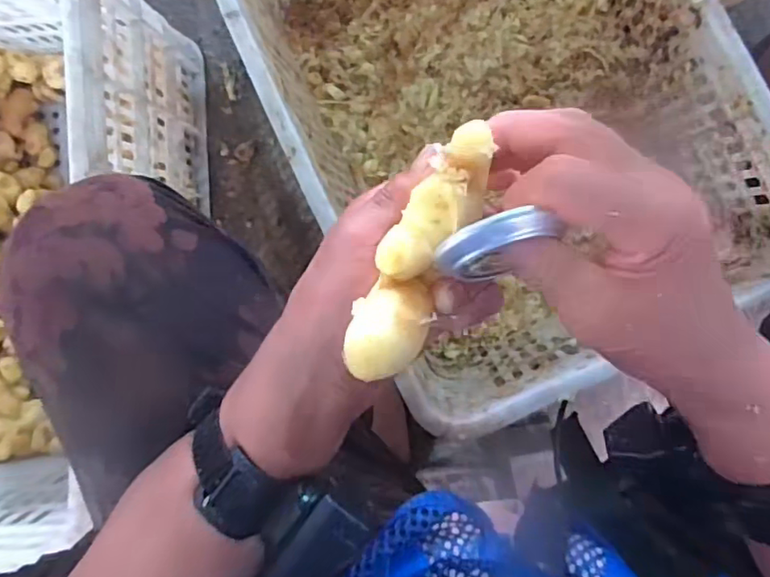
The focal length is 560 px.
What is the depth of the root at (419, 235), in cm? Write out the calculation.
Edges: (479, 120), (364, 382)
Real size ≈ 12.6 cm
Apparent size = sqrt((479 - 364)^2 + (382 - 120)^2) = 286 px
Distance from the camera = focal length * real size / apparent size = 560 * 12.6 / 286 = 24.7 cm
